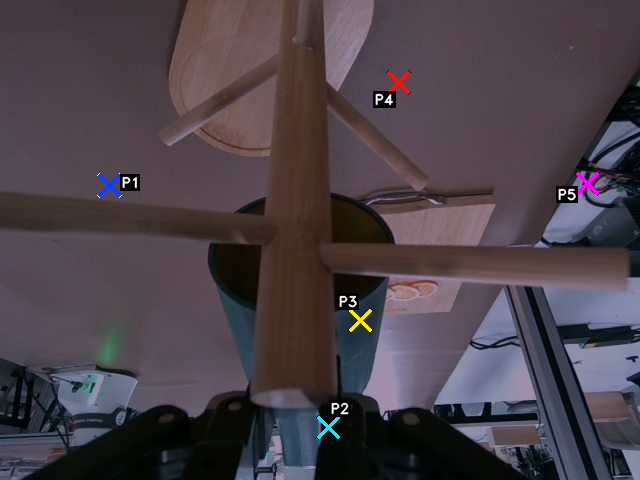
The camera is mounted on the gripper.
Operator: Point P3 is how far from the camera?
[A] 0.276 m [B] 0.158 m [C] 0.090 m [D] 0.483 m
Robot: B
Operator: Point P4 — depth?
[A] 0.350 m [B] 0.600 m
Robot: A
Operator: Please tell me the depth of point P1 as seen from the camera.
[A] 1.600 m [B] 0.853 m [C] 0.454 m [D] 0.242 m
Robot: C
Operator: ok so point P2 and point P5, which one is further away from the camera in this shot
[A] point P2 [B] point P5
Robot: B
